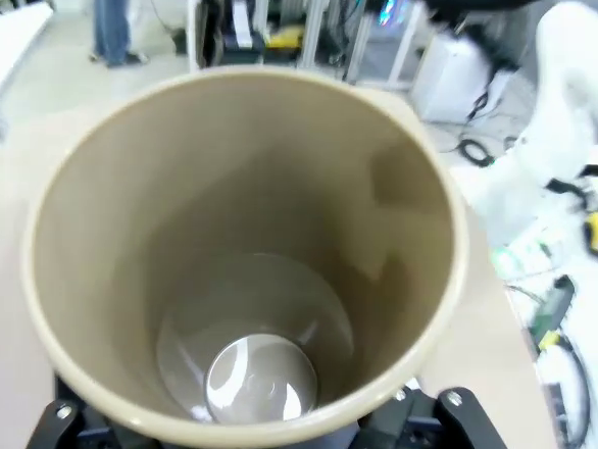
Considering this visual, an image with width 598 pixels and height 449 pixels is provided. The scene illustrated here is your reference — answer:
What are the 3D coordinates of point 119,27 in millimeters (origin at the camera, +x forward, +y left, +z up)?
(1915, 1110, 1260)

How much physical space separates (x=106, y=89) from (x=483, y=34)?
222.9 centimetres

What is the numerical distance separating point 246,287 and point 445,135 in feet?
6.81

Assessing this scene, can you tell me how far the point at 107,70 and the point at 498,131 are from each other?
2528mm

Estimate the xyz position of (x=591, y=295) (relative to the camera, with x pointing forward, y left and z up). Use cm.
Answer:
(56.9, -58.9, -13.4)

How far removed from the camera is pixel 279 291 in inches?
6.18

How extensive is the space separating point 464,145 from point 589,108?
168.7 cm

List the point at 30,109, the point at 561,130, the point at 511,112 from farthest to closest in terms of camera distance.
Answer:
the point at 511,112 > the point at 30,109 > the point at 561,130

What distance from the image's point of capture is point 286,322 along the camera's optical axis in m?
0.16

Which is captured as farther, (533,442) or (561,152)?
(561,152)

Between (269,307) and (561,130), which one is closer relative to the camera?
(269,307)

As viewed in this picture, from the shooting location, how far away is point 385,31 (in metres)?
2.63

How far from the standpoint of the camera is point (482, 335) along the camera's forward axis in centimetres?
33.9

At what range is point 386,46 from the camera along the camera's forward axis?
2.56 meters

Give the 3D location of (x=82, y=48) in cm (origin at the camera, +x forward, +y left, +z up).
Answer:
(216.5, 156.1, 130.7)

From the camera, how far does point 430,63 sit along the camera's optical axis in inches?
73.52

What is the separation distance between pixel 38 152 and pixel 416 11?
6.892ft

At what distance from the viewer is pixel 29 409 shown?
23.0cm

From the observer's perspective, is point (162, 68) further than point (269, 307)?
Yes

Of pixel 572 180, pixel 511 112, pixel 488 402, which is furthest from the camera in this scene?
pixel 511 112

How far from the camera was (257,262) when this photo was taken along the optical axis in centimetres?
15.7

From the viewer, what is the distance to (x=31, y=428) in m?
0.22

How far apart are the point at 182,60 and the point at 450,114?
1.69 meters
